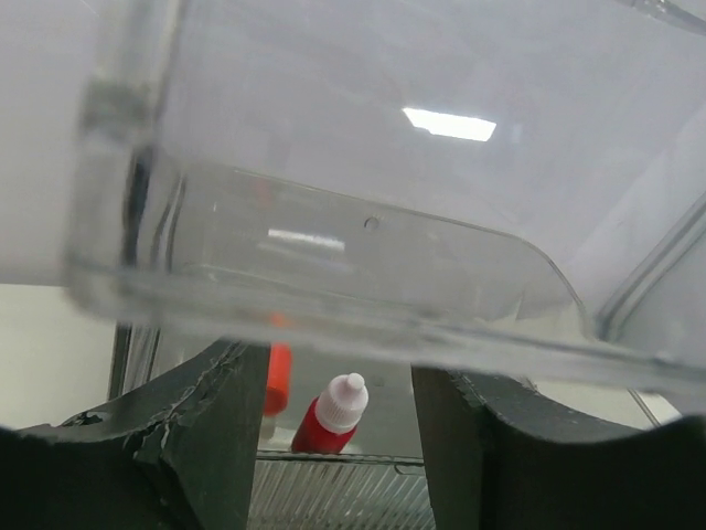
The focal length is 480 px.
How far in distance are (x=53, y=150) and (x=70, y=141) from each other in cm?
1.4

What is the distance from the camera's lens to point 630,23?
0.423 m

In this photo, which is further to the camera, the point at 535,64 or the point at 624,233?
the point at 624,233

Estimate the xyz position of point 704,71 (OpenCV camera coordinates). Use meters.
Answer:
(0.355, -0.196, 0.487)

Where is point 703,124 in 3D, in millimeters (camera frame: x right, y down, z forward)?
(390, -157, 536)

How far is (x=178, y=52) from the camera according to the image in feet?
1.088

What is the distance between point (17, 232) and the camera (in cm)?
35.9

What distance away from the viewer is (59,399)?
0.306 m

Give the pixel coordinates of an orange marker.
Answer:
(277,378)

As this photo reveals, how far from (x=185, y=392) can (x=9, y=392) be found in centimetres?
29.1

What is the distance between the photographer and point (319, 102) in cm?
38.4

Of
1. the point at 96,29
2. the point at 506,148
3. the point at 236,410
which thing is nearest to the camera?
the point at 236,410

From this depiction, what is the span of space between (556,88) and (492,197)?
0.388 feet

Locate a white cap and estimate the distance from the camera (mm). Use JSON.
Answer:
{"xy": [331, 414], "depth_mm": 127}

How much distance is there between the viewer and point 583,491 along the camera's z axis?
1.90 inches

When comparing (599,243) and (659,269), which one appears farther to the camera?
(659,269)

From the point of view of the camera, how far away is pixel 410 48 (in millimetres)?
376

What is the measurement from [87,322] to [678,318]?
2.330 feet

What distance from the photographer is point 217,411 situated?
0.288ft
